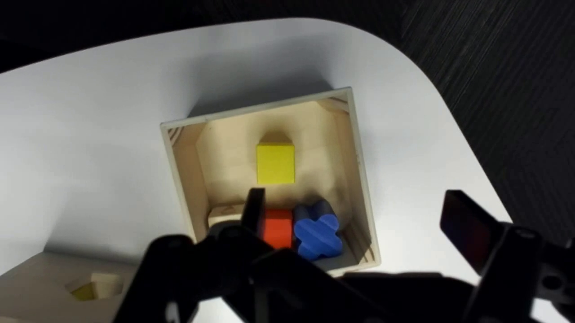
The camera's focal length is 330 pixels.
- Based on this photo, what's the distance between the red block located at (278, 229) and the surface at (132, 246)? No need to be exact.
- My estimate is 14 centimetres.
- How far is the yellow cube located at (275, 164) from me, looking through this camera? No need to be exact.
- I'd estimate 26 centimetres.
- Let me know the depth of the surface at (330, 255). No need to be exact.
- Roughly 26 centimetres from the viewpoint.
- please estimate depth for the surface at (404, 151)
No need to be exact.
- It's 30 centimetres away.
- What's the depth to the surface at (45, 159)? No need to be exact.
- Approximately 28 centimetres.
